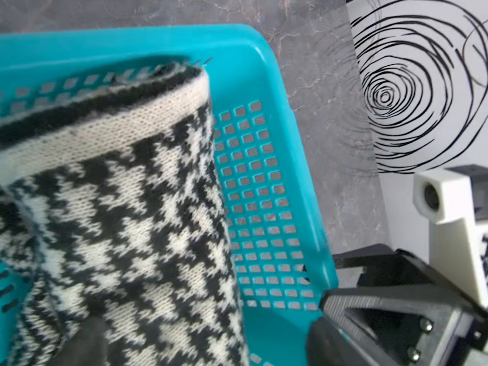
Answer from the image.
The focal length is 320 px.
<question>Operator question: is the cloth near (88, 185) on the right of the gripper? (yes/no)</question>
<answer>No</answer>
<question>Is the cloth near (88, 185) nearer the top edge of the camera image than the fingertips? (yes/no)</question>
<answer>Yes</answer>
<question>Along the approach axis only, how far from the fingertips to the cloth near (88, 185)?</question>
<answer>5.2 centimeters</answer>
